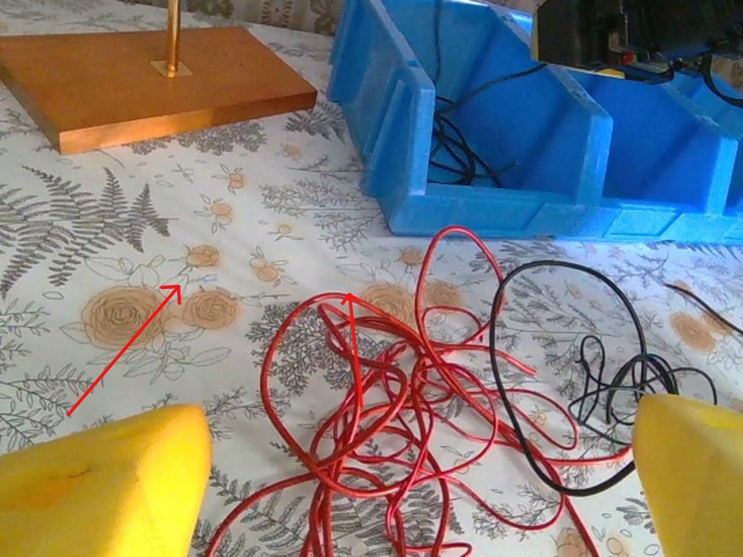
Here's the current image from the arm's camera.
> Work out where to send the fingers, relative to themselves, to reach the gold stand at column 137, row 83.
Left: 8.1 inches, then up: 0.1 inches, then forward: 12.9 inches.
